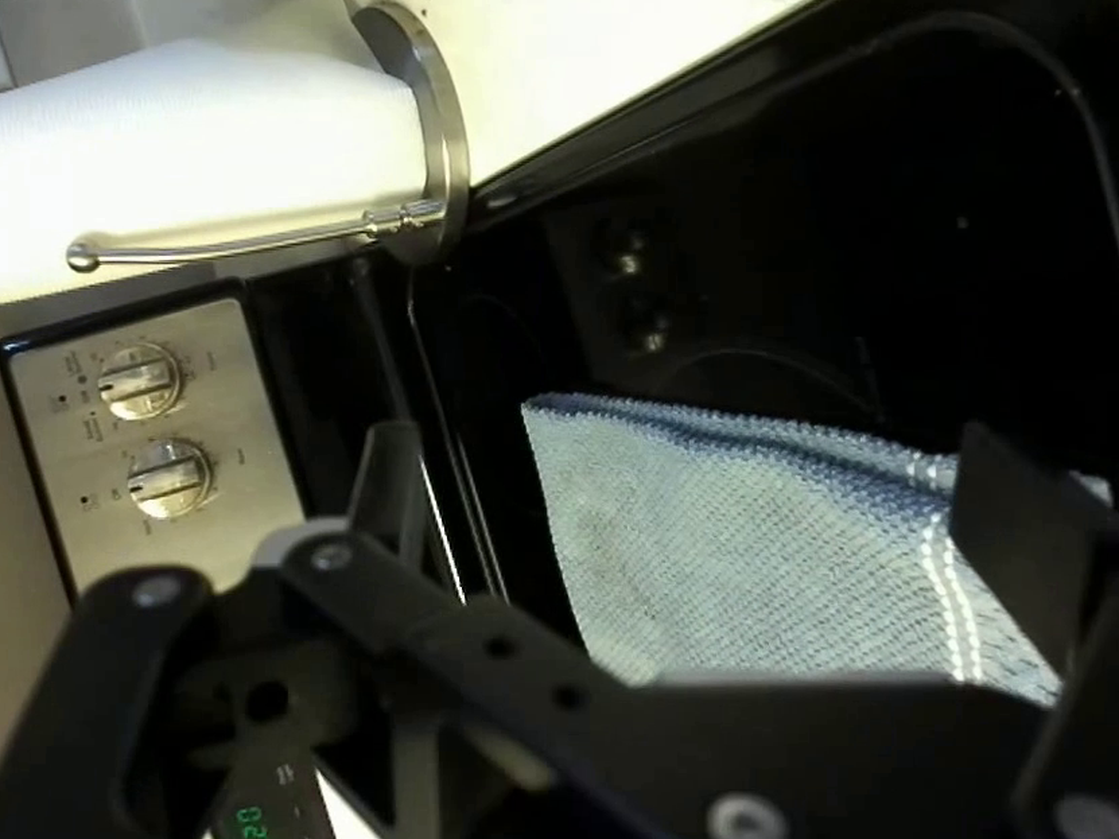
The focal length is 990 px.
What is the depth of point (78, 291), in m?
0.67
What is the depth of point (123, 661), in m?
0.10
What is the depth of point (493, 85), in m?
0.57
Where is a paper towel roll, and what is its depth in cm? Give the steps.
Position in the image: (166, 160)
Edge pixels: (130, 54), (177, 250)
Span in the image = √((177 - 130)² + (250 - 54)²) = 202 px
Actual span ≈ 11.9 cm
Distance = focal length · actual span / span in the image = 990 · 11.9 / 202 = 58.3 cm
